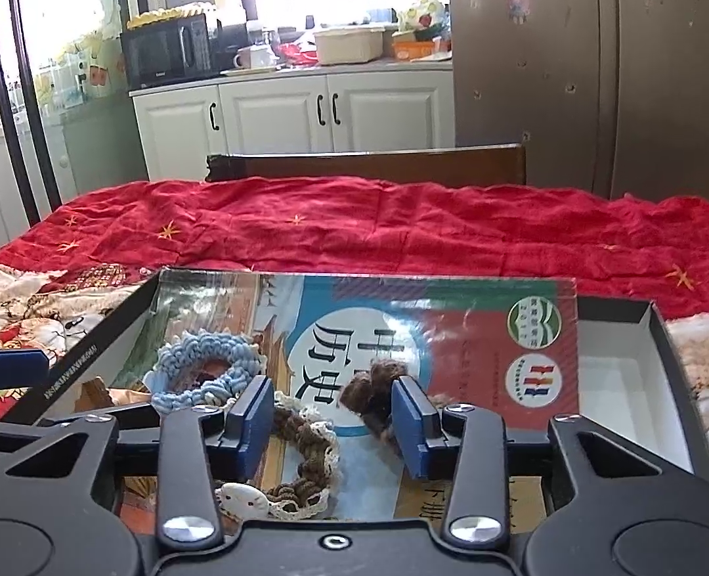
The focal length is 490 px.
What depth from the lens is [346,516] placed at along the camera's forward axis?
0.617 feet

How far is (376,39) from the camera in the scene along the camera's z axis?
1635mm

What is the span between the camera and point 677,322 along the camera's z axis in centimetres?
27.2

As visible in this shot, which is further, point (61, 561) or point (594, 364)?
point (594, 364)

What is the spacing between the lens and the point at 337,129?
1.677 meters

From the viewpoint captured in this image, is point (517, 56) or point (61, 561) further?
point (517, 56)

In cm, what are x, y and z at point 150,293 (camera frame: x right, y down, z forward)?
(-13.5, 0.5, 30.5)

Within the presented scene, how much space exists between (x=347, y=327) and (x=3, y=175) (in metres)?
2.611

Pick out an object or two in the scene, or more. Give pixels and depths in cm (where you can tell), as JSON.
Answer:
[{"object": "small white clip", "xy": [243, 498], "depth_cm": 18.3}, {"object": "dark fuzzy hair tie", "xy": [371, 390]}]

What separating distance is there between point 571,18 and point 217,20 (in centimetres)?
132.1

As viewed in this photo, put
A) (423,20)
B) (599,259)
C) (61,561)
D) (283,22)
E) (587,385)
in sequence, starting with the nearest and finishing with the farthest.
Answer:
(61,561) < (587,385) < (599,259) < (423,20) < (283,22)

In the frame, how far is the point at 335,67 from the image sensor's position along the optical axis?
1.578 metres

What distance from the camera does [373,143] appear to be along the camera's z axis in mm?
1666

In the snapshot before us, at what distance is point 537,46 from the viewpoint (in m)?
1.063

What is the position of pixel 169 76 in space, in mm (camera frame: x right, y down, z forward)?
(-755, -862, 1766)

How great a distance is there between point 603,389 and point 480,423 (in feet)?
0.607

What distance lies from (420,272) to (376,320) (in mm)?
107

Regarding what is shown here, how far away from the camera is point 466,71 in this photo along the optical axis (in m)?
1.154
